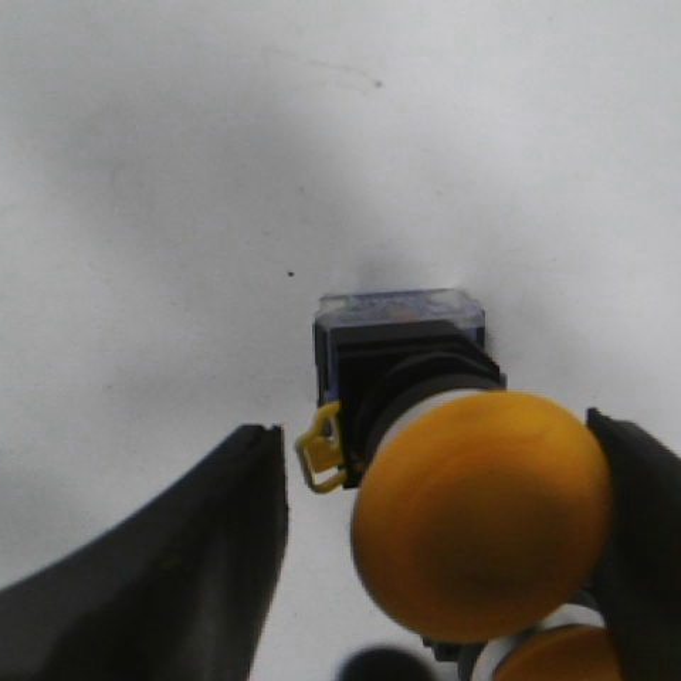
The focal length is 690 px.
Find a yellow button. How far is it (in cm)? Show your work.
Pixel: (480, 517)
Opposite edges: (370, 595), (593, 438)
Span in the image = √((593 − 370)² + (595 − 438)²) = 273 px
Physical span ≈ 3.8 cm
Distance = focal length × physical span / span in the image = 690 × 3.8 / 273 = 9.6 cm
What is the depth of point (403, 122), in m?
0.154
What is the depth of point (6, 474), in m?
0.152
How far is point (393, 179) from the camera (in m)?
0.156
